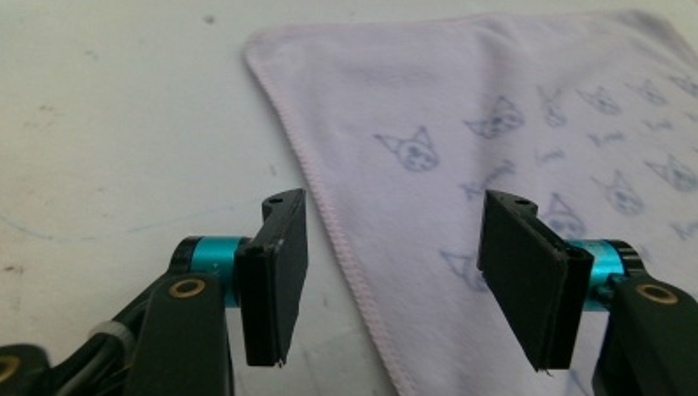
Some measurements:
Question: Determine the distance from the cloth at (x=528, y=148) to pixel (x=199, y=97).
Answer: 6.4 inches.

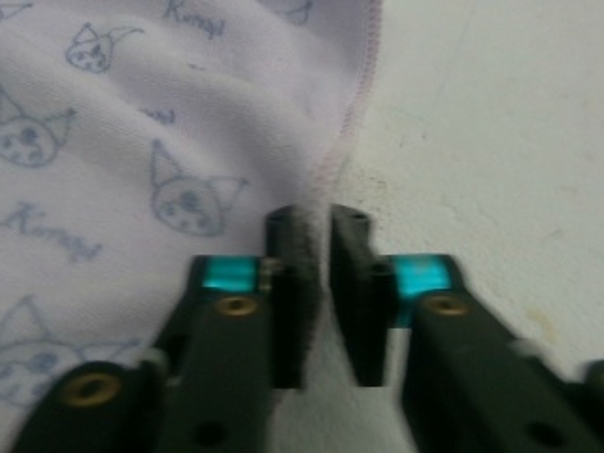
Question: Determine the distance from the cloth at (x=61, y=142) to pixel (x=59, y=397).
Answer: 3.4 inches.

